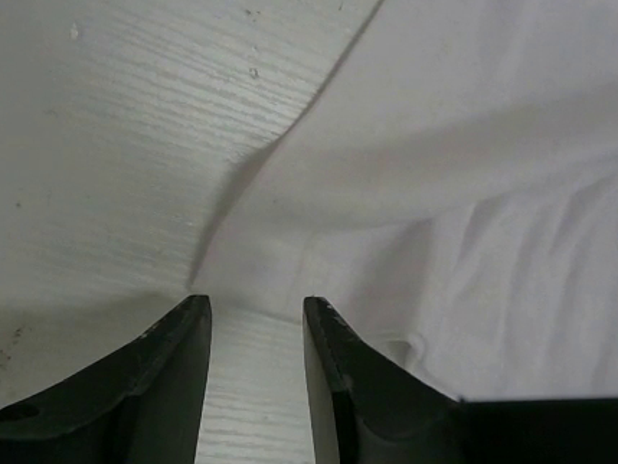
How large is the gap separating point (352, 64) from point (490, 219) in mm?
81

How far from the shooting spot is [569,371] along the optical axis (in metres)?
0.250

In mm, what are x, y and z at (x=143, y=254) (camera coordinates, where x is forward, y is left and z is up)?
(155, 47, -6)

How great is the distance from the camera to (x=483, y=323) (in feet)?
0.724

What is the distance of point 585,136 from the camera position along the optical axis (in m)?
0.234

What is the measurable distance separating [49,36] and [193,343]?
8.4cm

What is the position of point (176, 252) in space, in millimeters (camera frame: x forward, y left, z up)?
(160, 38, -6)

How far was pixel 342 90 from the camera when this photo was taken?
178 millimetres

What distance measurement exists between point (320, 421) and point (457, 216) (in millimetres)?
116

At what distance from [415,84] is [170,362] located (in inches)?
5.15

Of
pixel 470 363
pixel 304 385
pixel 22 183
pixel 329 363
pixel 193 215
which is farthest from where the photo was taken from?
pixel 470 363

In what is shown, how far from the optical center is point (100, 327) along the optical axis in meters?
0.152

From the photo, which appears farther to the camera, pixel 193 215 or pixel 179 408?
pixel 193 215

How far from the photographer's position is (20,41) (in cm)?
13.4

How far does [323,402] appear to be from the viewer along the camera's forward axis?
103 millimetres

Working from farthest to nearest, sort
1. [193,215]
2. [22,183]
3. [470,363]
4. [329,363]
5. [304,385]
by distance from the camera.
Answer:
[470,363], [304,385], [193,215], [22,183], [329,363]

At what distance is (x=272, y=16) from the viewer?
16.4 centimetres

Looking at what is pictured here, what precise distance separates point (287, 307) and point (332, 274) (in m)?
0.019

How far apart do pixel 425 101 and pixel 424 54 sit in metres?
0.016

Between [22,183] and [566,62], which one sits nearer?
[22,183]

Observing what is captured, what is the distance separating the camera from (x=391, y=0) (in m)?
0.183

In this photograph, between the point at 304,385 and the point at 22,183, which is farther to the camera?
the point at 304,385

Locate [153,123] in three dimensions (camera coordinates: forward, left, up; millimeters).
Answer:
(152, 43, 30)
